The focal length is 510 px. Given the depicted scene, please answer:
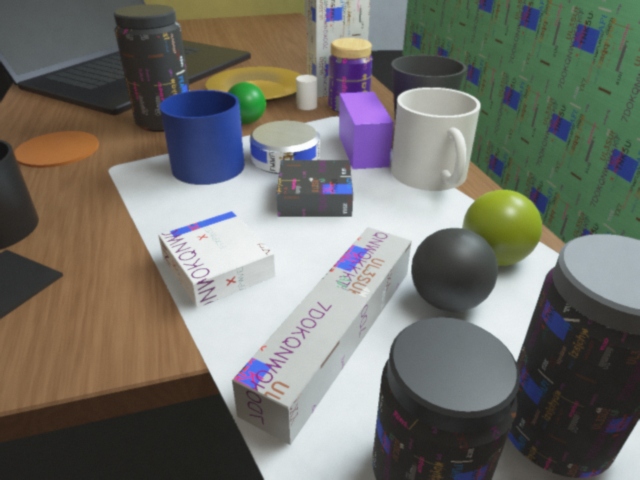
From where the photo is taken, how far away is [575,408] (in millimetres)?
262

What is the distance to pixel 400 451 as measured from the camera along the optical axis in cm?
25.1

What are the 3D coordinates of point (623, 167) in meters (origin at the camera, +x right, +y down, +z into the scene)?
(0.466, -0.111, 0.780)

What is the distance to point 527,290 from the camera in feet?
1.420

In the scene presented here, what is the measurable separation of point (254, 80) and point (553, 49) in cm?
52.1

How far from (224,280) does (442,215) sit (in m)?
0.241

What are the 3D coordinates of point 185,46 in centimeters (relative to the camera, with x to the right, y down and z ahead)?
(-26.4, -38.0, 99.8)

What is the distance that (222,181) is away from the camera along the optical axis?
1.911 ft

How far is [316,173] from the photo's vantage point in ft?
1.782

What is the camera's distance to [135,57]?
2.081ft

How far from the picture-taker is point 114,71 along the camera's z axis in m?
0.873

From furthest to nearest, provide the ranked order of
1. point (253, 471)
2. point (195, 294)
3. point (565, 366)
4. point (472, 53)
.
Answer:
1. point (472, 53)
2. point (253, 471)
3. point (195, 294)
4. point (565, 366)

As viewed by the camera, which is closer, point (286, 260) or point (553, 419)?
point (553, 419)

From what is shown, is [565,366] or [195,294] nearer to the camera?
[565,366]

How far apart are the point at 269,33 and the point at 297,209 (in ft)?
2.476

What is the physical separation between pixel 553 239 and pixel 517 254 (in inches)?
3.63

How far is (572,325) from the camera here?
0.796 feet

